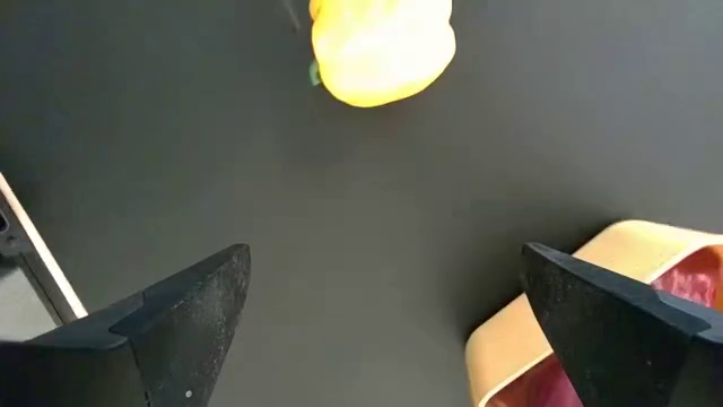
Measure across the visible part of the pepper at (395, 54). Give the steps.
Actual size ≈ 7.9 cm
Endpoints: (313, 54), (454, 54)
Size in the image = 454 - 313 = 141 px
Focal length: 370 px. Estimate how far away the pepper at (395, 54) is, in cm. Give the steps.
Depth = focal length * actual size / size in the image = 370 * 7.9 / 141 = 20.7 cm
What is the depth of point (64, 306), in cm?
31.9
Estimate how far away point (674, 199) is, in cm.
28.6
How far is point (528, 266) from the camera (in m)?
0.10
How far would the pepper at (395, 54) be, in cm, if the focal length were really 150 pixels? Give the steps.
Depth = focal length * actual size / size in the image = 150 * 7.9 / 141 = 8.4 cm
